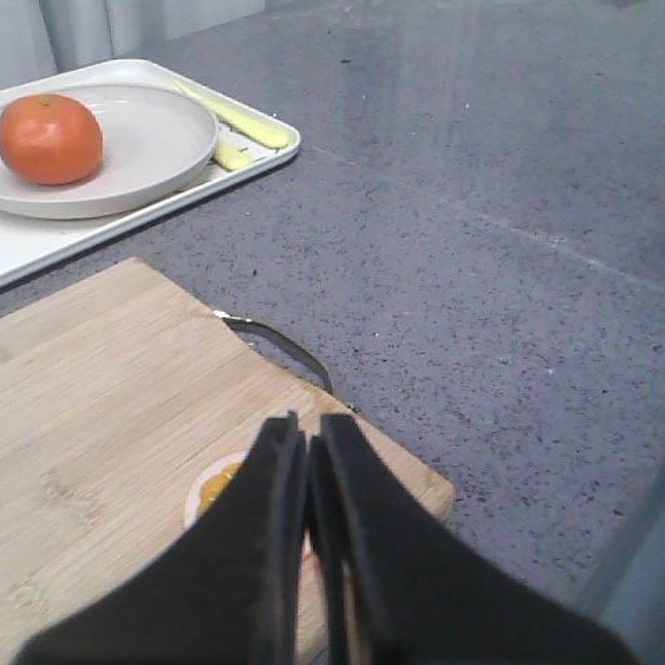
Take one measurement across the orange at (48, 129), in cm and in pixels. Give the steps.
Physical size ≈ 6.3 cm
Endpoints: (48, 94), (48, 183)
Apparent size = 183 - 94 = 89 px
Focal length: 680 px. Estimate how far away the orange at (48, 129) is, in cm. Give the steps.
Distance = focal length × physical size / apparent size = 680 × 6.3 / 89 = 48.1 cm
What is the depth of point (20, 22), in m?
0.651
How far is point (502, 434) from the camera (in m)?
0.328
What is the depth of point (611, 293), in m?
0.412
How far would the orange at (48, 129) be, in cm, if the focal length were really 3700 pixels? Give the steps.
Distance = focal length × physical size / apparent size = 3700 × 6.3 / 89 = 261.9 cm
